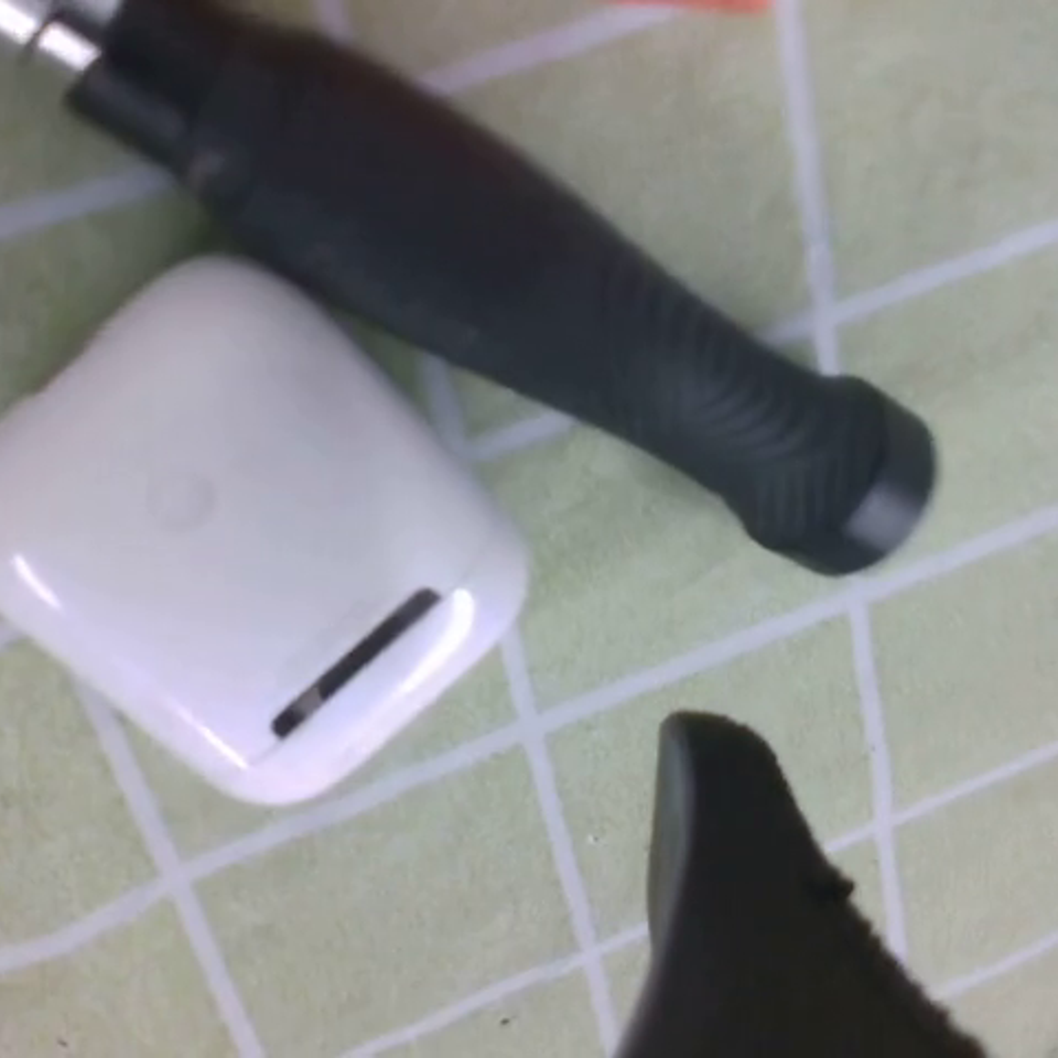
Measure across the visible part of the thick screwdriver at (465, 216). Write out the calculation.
Real span ≈ 2.2 cm
Edge pixels: (392, 331), (510, 148)
Span in pixels = √((510 − 392)² + (331 − 148)²) = 218 px
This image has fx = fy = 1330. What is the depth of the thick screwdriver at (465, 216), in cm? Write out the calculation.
Distance from the camera = focal length × real span / span in pixels = 1330 × 2.2 / 218 = 13.4 cm
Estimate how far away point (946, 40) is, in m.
0.149
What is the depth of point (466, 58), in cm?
13.5
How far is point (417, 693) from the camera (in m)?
0.142
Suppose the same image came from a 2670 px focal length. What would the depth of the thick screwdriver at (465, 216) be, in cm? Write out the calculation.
Distance from the camera = focal length × real span / span in pixels = 2670 × 2.2 / 218 = 26.9 cm
